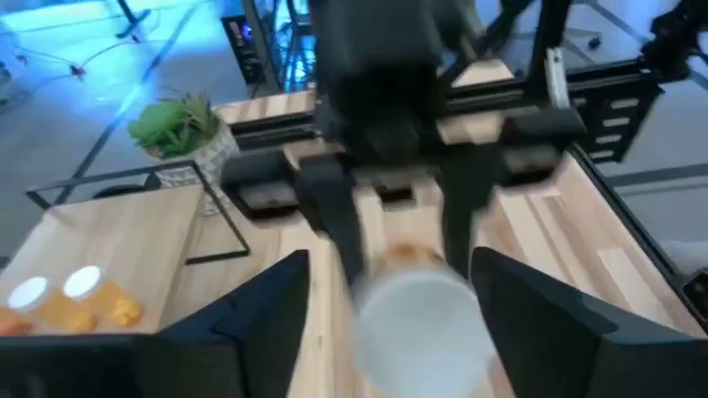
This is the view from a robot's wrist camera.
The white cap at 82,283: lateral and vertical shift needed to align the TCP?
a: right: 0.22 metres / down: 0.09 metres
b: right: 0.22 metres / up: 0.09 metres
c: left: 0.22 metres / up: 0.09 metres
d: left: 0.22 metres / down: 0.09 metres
d

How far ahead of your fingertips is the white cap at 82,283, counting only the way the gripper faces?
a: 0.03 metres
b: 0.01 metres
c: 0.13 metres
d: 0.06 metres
c

